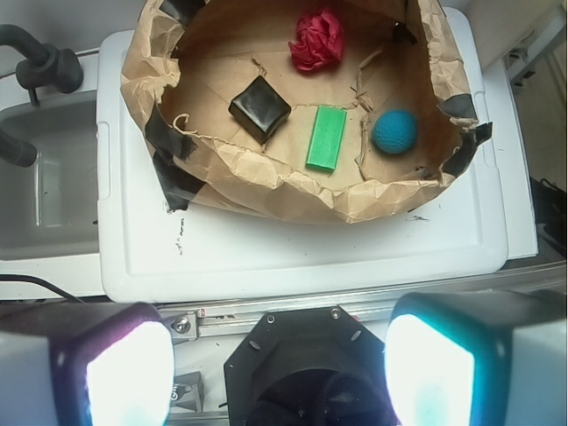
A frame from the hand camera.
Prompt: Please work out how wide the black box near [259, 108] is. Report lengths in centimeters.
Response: Approx. 4.7 centimeters

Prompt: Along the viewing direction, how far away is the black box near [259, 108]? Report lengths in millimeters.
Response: Approx. 285 millimeters

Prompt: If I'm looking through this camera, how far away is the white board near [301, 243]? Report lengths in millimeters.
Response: Approx. 295 millimeters

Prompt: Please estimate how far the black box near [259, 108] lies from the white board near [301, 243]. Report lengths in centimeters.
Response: Approx. 13.9 centimeters

